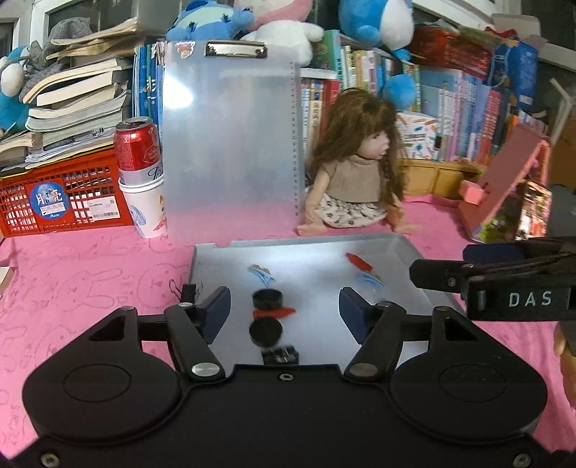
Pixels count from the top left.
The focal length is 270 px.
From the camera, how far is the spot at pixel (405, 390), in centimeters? That's 4.8 cm.
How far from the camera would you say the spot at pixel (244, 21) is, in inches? 14.3 in or so.
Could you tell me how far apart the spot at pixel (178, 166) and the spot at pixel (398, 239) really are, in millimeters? 351 mm or so.
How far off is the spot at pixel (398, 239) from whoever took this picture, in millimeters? The camera is 390 mm from the spot at pixel (398, 239).
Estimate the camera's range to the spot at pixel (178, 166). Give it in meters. Estimated at 0.370 m.
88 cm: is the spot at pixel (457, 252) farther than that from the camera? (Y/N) N
